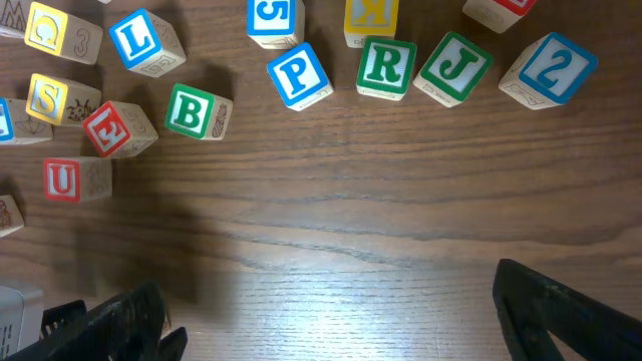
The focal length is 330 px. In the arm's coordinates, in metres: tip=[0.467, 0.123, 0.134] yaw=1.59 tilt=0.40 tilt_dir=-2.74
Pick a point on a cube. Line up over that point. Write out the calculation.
Cube: at (455, 68)
Where the gripper would land: (349, 216)
Error right in the picture ≈ 0.061 m
Error up in the picture ≈ 0.092 m
Picture right, in the arm's axes = (cos(yaw), sin(yaw)) = (cos(1.59), sin(1.59)) = (-0.019, 1.000)
Picture up, in the arm's axes = (-sin(yaw), cos(yaw)) = (-1.000, -0.019)
Move = error right · picture right + error up · picture up = 0.061 · (-0.019, 1.000) + 0.092 · (-1.000, -0.019) = (-0.093, 0.059) m
Target = tip + move = (0.467, 0.123) + (-0.093, 0.059) = (0.374, 0.182) m
Length of the move = √((-0.093)² + 0.059²) = 0.110 m
Lined up to begin with (within 0.02 m)? 0.110 ≥ 0.02, so no
